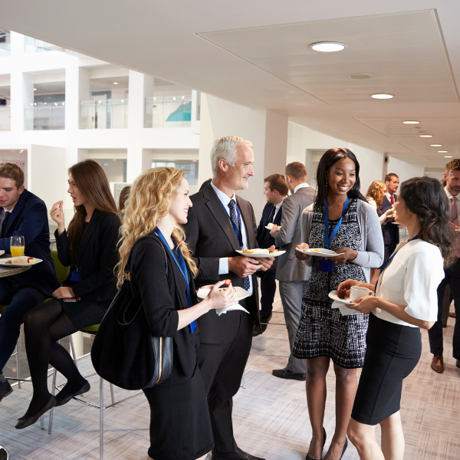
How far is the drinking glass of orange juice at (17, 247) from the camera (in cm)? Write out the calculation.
Edges: (17, 235), (17, 256)
True span ≈ 12.5 cm
Span in the image = 256 − 235 = 21 px
Focal length ≈ 460 px
Depth = focal length × true span ÷ span in the image = 460 × 12.5 ÷ 21 = 273.8 cm
